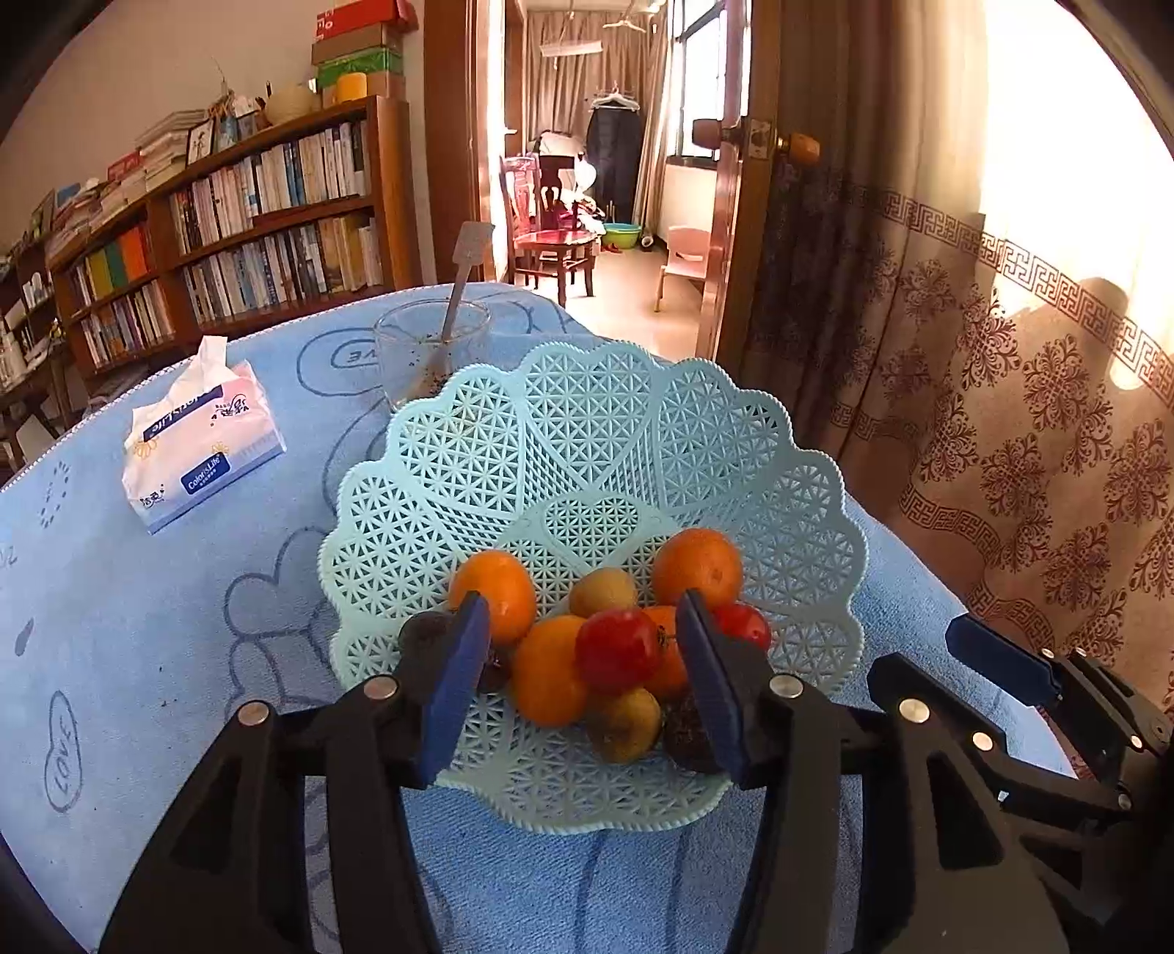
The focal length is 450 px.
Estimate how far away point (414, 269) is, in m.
1.106
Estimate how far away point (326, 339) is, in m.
0.354
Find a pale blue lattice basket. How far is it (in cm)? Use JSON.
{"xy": [572, 461], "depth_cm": 24.3}
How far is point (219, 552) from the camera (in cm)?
20.1
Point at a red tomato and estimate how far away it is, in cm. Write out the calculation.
Position in the image: (617, 647)
Edges: (575, 658), (659, 644)
Apparent size = √((659 - 575)² + (658 - 644)²) = 85 px
Physical size ≈ 2.7 cm
Depth = focal length × physical size / apparent size = 450 × 2.7 / 85 = 14.3 cm
